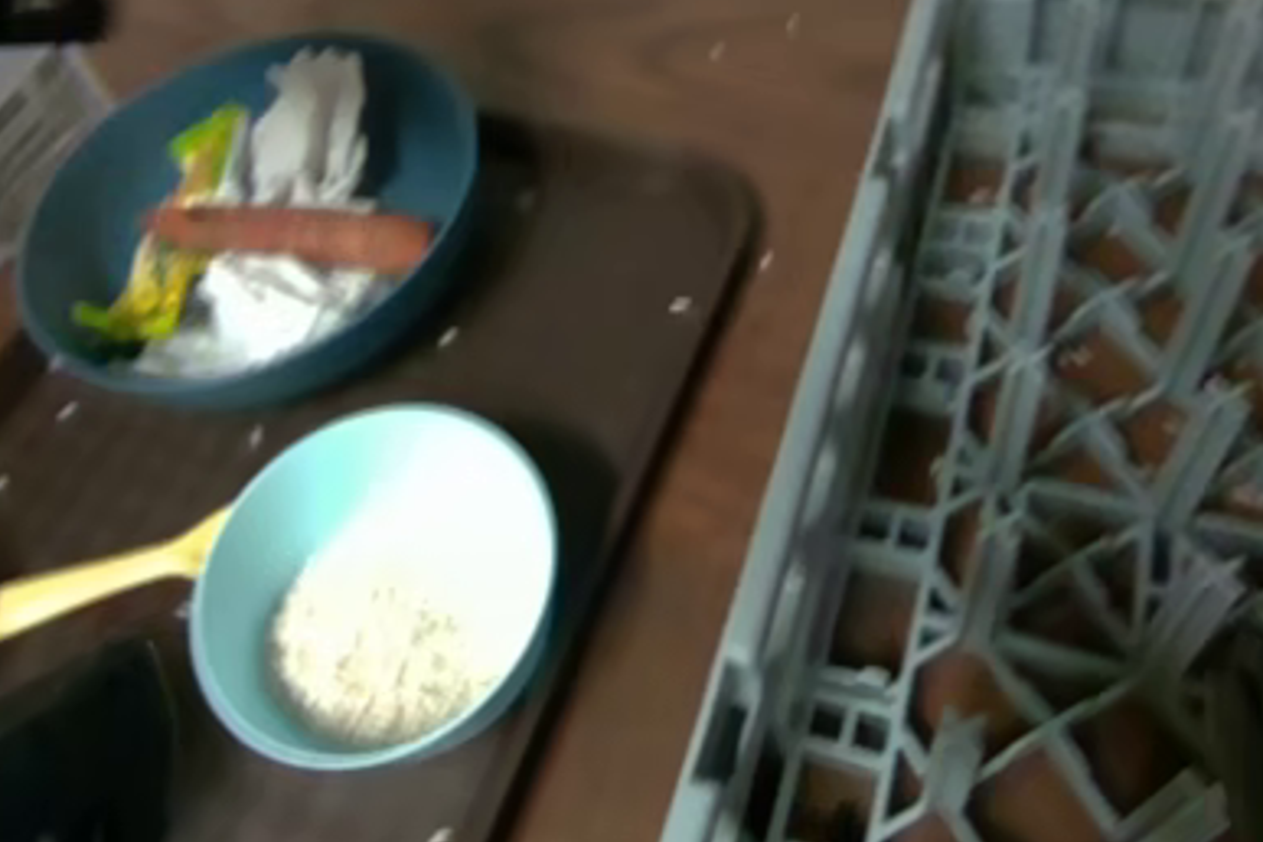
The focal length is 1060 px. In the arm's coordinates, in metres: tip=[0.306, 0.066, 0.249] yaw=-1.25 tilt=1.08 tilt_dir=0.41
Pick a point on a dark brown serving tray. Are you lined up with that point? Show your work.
Dark brown serving tray: at (562, 344)
Where the gripper would land if lowered straight down: below the picture
Error right in the picture ≈ -0.087 m
Error up in the picture ≈ 0.229 m
Picture right, in the arm's axes = (cos(yaw), sin(yaw)) = (cos(-1.25), sin(-1.25)) = (0.315, -0.949)
Picture up, in the arm's axes = (-sin(yaw), cos(yaw)) = (0.949, 0.315)
Move = error right · picture right + error up · picture up = -0.087 · (0.315, -0.949) + 0.229 · (0.949, 0.315) = (0.190, 0.155) m
New position = tip + move = (0.306, 0.066) + (0.190, 0.155) = (0.496, 0.221) m
Length of the move = √(0.190² + 0.155²) = 0.245 m
Lined up (within 0.02 m)? 0.245 ≥ 0.02, so no
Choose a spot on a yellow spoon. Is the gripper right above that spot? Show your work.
Yellow spoon: at (4, 611)
Where the gripper would land if lowered straight down: below the picture
Error right in the picture ≈ -0.297 m
Error up in the picture ≈ 0.124 m
Picture right, in the arm's axes = (cos(yaw), sin(yaw)) = (cos(-1.25), sin(-1.25)) = (0.315, -0.949)
Picture up, in the arm's axes = (-sin(yaw), cos(yaw)) = (0.949, 0.315)
Move = error right · picture right + error up · picture up = -0.297 · (0.315, -0.949) + 0.124 · (0.949, 0.315) = (0.024, 0.321) m
New position = tip + move = (0.306, 0.066) + (0.024, 0.321) = (0.330, 0.387) m
Length of the move = √(0.024² + 0.321²) = 0.322 m
Lined up (within 0.02 m)? 0.322 ≥ 0.02, so no
